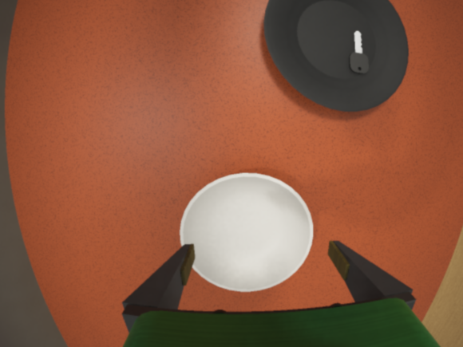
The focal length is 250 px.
**Question:** Suppose you drive the end effector forward by 20 cm. Would you still come up short of the key? Answer yes or no.
**Answer:** no

**Question:** Quick check: fingertips to the plate @ x=327, y=45, along the approach axis, how far? Reply in plain English.
**Answer:** I'd say 12.5 cm.

**Question:** From this vantage point, how far off is point x=65, y=317? Reply in plain English.
**Answer:** About 31.2 cm.

**Question:** How much does the wrist need to advance for the fingertips to be even with the bowl @ x=247, y=231? Reply in plain English.
**Answer:** Approx. 13.0 cm.

